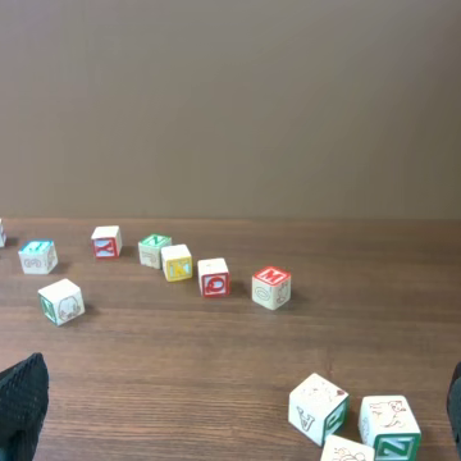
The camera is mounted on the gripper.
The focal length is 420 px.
**Distance from the jaw tips to the cat cube located at (x=319, y=398) along the approach axis? Tell me briefly.**
0.143 metres forward.

**As viewed from the wrist camera, by how much is the cat cube located at (x=319, y=398) above or below the gripper's line? Tell me briefly.**
Offset is 0.157 metres down.

